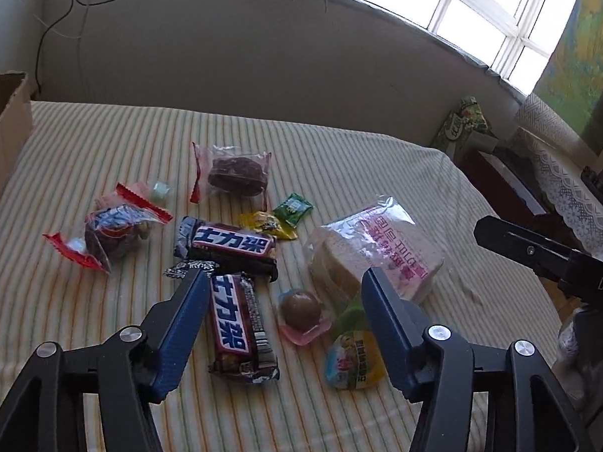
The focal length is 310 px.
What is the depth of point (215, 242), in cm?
20.7
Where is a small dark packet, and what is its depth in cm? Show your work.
Pixel: (238, 250)
Edges: (177, 238), (275, 261)
Span in pixels = √((275 − 177)² + (261 − 238)²) = 101 px
Real span ≈ 7.2 cm
Depth = focal length × real span / span in pixels = 310 × 7.2 / 101 = 22.1 cm
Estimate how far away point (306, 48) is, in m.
0.65
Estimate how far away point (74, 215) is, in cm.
20.0
